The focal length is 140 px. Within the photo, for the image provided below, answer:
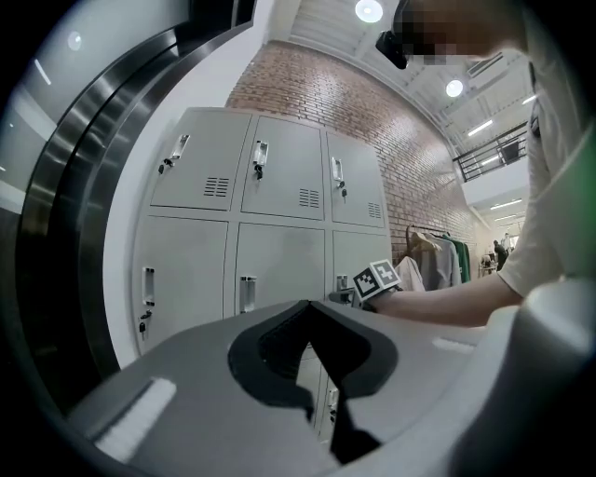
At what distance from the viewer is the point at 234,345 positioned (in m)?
0.050

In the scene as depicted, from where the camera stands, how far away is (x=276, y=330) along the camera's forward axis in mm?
68

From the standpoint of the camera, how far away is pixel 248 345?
2.01 inches

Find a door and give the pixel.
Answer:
(358,253)
